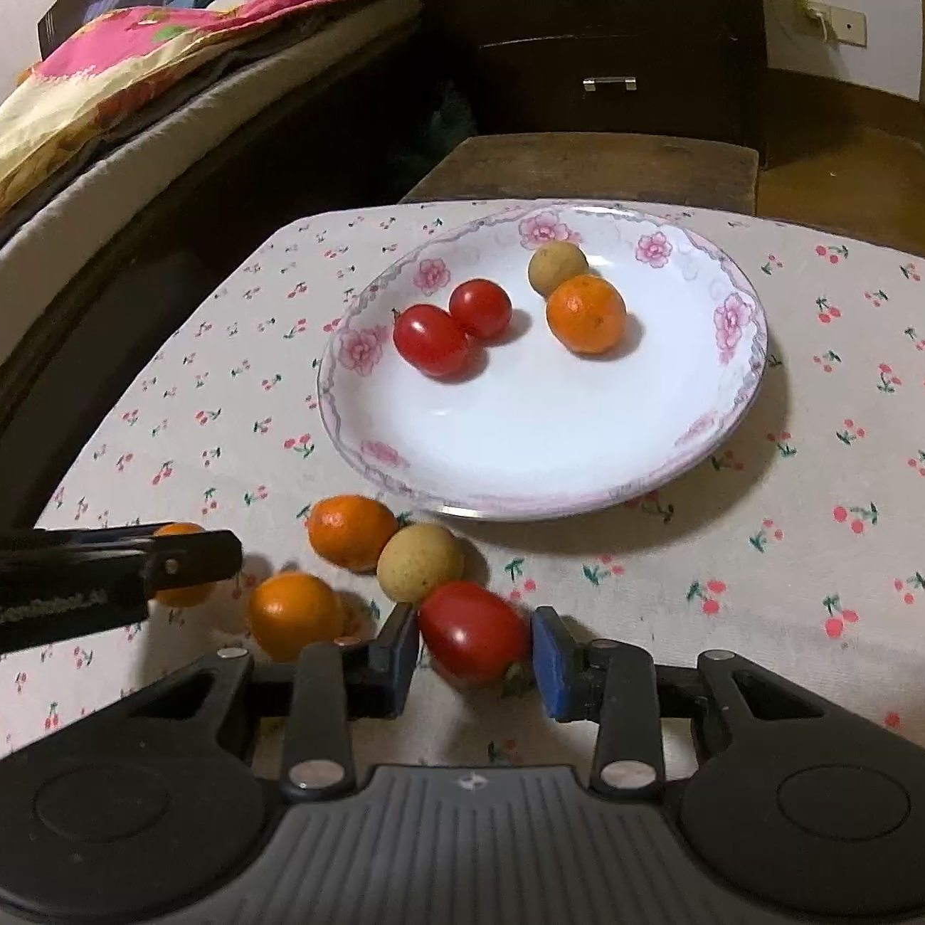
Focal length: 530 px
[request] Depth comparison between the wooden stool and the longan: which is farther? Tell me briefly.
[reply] That's the wooden stool.
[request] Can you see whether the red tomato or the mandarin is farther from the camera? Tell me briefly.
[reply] The mandarin is the more distant one.
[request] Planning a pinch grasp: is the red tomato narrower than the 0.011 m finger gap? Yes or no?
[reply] No.
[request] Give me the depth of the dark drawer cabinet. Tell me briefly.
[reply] It's roughly 0.686 m from the lens.
